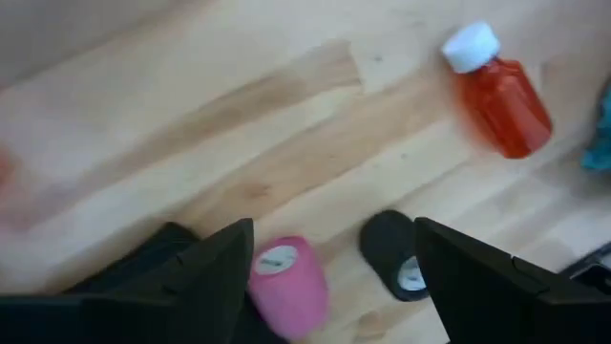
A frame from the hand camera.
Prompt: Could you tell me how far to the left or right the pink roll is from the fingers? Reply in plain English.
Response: The left/right gap between the gripper fingers and the pink roll measures 0.023 metres to the left.

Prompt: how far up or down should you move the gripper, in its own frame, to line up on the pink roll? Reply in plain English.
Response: Looking through the wrist camera, the vertical separation between the gripper's forward line and the pink roll is 0.077 metres down.

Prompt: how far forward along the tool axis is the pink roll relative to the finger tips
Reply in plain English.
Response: For the fingertips to be even with the pink roll, the arm must advance 0.066 metres.

